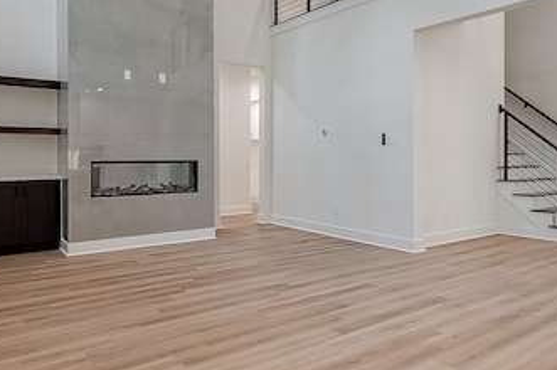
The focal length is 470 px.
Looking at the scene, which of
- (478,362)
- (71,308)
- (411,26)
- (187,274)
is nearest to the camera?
(478,362)

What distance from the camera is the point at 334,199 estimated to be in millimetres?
6626

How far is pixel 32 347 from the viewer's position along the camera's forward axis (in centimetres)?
281

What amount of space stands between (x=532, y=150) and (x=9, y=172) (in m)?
7.30

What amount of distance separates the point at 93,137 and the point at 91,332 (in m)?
3.05

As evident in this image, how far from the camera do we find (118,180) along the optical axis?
585 cm

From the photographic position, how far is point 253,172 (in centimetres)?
1078

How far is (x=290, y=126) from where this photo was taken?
24.1ft

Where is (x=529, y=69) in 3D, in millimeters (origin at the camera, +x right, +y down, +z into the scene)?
(4015, -1866, 7571)

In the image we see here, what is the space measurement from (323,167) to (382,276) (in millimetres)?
2594

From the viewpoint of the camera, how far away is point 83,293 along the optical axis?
3.90 metres

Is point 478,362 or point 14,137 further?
point 14,137

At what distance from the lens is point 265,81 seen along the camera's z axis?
25.2 feet

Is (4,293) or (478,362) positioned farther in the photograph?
(4,293)

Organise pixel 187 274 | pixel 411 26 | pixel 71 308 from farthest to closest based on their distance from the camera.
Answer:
pixel 411 26 > pixel 187 274 > pixel 71 308

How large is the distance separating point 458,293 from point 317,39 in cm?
424

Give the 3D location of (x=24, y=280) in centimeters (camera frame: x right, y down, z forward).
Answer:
(-230, 85, 431)

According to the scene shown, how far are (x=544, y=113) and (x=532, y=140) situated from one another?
1.64 feet

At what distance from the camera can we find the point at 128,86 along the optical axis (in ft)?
18.8

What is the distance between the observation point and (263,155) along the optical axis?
7.80 meters

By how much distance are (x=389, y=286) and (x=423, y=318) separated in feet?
2.60

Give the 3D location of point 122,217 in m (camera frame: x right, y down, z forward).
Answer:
(-1.89, 0.38, 5.71)

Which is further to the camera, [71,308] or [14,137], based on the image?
[14,137]
